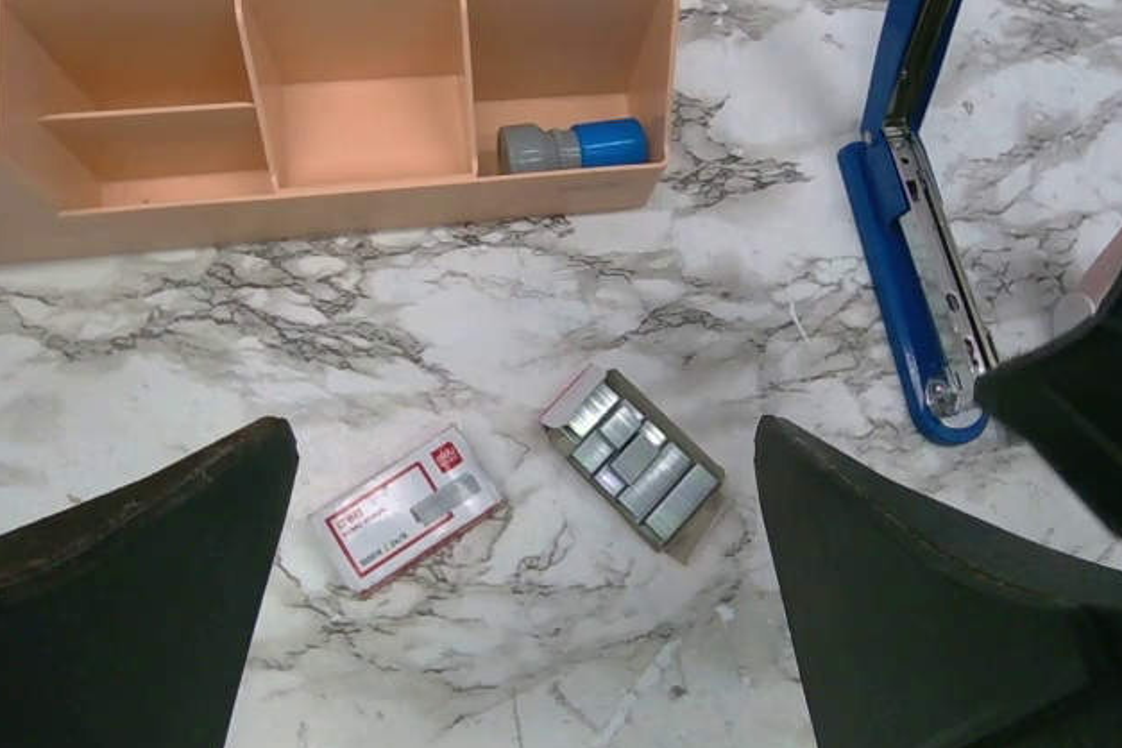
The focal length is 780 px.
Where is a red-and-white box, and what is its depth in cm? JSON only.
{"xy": [428, 496], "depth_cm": 30.8}
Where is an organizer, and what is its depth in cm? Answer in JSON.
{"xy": [81, 93], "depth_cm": 31.7}
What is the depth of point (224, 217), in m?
0.32
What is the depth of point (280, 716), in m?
0.29
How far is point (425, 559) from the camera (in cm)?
31.6
